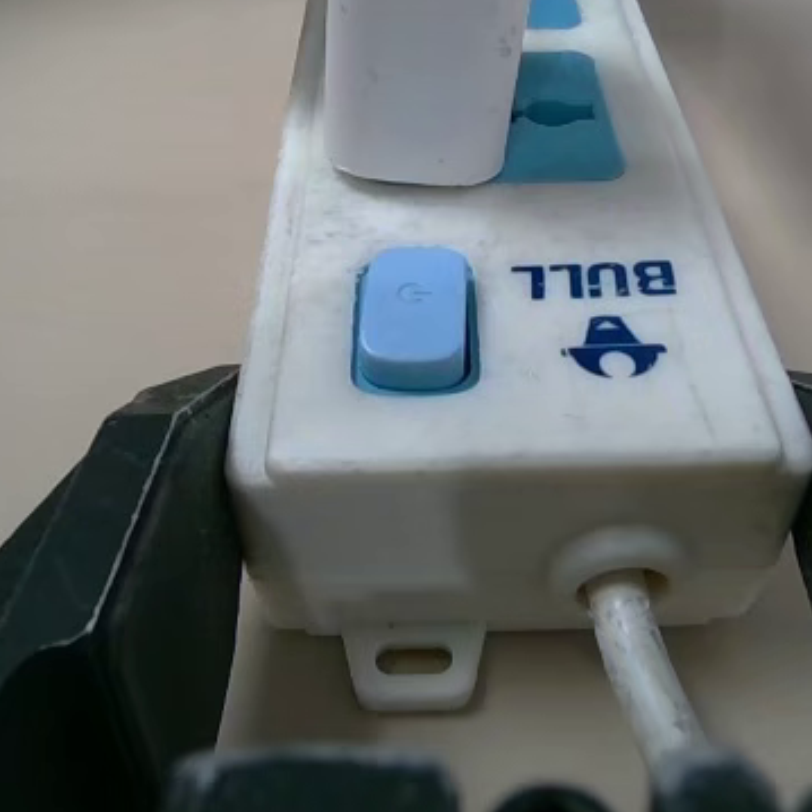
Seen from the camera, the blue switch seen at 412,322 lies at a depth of 8.7 centimetres.
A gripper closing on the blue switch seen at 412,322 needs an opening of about 1.1 centimetres.
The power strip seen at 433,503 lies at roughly 8.2 centimetres from the camera.
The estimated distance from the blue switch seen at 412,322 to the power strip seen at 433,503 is 1.7 centimetres.
